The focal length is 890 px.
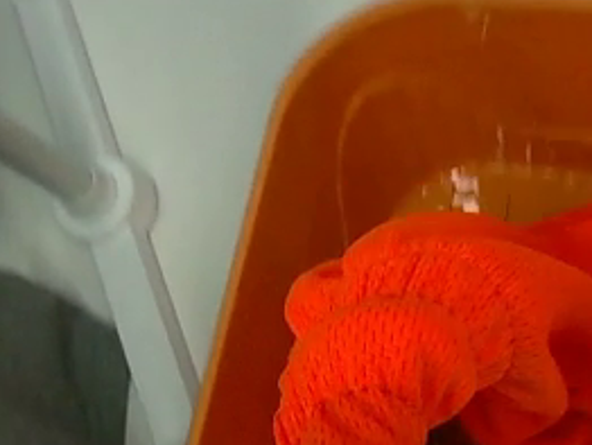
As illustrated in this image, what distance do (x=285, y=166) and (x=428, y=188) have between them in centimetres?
13.5

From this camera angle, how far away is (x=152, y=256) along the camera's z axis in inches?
22.18

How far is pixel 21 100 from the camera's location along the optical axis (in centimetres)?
64.4

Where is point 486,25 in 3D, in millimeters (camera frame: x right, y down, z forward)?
(83, -85, 384)

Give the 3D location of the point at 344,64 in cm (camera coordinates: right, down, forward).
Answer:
(2.2, -6.8, 39.5)

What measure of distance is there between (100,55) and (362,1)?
18.5 cm

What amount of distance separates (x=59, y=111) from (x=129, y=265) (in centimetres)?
12.7

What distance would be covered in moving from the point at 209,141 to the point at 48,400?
0.190 m

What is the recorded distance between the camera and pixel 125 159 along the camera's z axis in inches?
23.02

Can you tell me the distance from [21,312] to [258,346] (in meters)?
0.197

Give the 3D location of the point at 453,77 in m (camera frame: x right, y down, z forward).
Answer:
(0.076, -0.069, 0.424)

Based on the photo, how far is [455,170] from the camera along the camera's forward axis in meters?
0.490

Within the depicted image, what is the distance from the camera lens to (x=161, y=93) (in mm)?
612

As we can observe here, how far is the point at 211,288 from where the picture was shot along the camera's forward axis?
0.549 meters

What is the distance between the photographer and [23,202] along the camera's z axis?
61.2 centimetres

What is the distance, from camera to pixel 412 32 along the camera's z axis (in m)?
0.394

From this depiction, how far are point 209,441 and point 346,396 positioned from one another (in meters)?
0.245

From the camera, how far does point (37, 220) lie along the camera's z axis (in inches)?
23.74
